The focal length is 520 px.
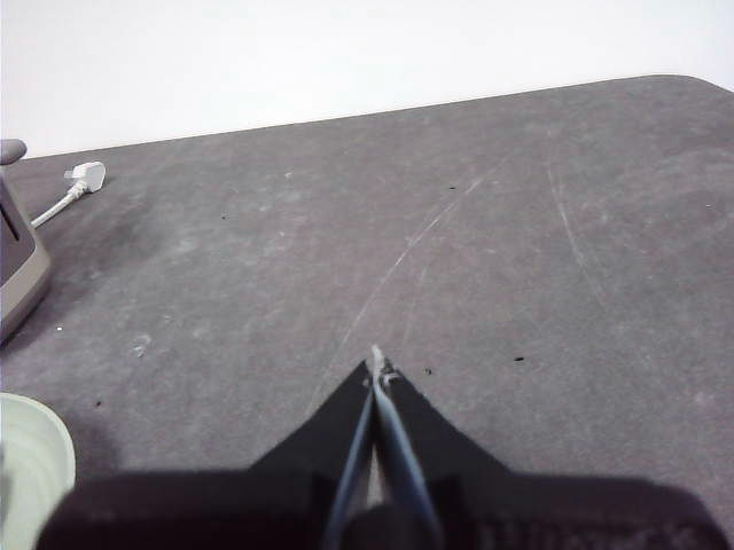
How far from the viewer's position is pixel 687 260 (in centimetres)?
36.2

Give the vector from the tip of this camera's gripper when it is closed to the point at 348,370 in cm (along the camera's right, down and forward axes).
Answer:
(-1.7, 3.3, 17.5)

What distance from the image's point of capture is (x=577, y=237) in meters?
0.40

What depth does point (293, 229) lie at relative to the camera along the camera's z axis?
470 mm

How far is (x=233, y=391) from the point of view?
306mm

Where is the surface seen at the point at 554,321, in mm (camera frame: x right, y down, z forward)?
(112, 30, 325)

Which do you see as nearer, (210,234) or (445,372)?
(445,372)

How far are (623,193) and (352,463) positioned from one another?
43.9 cm

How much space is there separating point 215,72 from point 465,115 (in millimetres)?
351

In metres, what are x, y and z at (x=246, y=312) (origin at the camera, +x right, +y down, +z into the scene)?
(-0.093, 0.028, 0.370)

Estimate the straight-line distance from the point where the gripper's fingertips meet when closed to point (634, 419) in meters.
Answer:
0.18

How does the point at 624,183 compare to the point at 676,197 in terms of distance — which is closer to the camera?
the point at 676,197

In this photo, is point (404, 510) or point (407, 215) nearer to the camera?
point (404, 510)

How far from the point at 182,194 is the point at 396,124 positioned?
291 millimetres

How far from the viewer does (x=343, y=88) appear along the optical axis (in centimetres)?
73.7

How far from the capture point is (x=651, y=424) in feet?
0.84

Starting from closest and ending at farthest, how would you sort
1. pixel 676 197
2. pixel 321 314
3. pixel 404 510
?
pixel 404 510, pixel 321 314, pixel 676 197

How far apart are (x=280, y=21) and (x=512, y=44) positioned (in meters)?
0.31

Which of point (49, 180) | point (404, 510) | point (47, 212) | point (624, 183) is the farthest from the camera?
point (49, 180)

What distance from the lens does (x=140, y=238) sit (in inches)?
19.33

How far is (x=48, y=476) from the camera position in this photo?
0.853 feet

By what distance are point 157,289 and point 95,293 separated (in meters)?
0.05

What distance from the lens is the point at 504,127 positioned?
0.63m

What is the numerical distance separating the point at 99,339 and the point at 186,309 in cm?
6.0

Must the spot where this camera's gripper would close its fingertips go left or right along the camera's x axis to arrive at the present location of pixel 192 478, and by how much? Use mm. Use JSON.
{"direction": "left", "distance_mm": 20}

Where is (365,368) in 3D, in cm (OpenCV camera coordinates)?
(-0.3, 2.2, 12.2)

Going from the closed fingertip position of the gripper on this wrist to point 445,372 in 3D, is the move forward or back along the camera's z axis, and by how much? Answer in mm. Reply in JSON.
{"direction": "forward", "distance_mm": 165}
